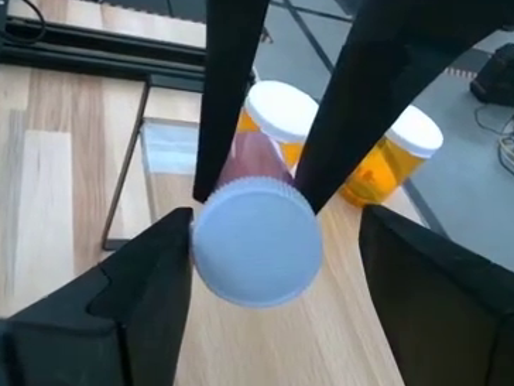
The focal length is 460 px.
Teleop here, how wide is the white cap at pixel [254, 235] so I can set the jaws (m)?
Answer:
0.026
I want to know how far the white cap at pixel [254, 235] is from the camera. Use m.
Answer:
0.093
